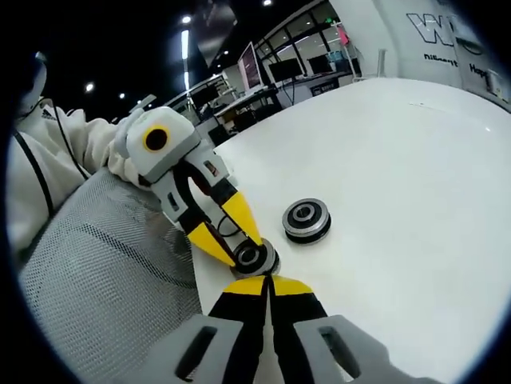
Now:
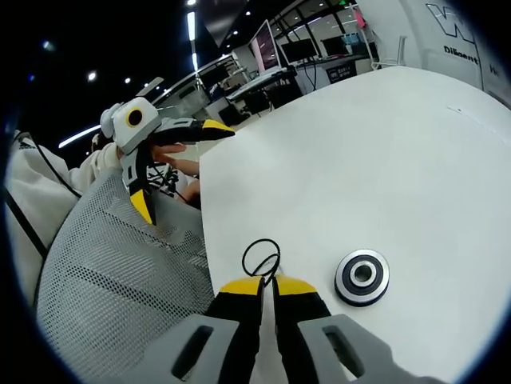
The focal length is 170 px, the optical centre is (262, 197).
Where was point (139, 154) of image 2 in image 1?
moved
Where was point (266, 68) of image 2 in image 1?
[250, 87]
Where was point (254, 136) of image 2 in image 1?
[236, 145]
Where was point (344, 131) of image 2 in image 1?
[307, 133]
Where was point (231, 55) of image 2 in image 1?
[221, 75]
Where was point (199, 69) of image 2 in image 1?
[190, 88]
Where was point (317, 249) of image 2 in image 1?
[274, 210]
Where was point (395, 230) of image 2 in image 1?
[339, 190]
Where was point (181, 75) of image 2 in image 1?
[173, 94]
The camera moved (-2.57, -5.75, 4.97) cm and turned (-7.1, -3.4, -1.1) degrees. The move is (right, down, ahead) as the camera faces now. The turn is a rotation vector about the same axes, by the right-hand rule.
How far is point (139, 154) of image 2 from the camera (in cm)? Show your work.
Same point in image 1: it moved, so can't triangulate
Estimated depth ≈ 19.6 cm
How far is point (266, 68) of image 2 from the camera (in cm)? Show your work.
Same point in image 1: (250, 87)
Lens distortion: too large to triangulate
Estimated depth ≈ 64.5 cm
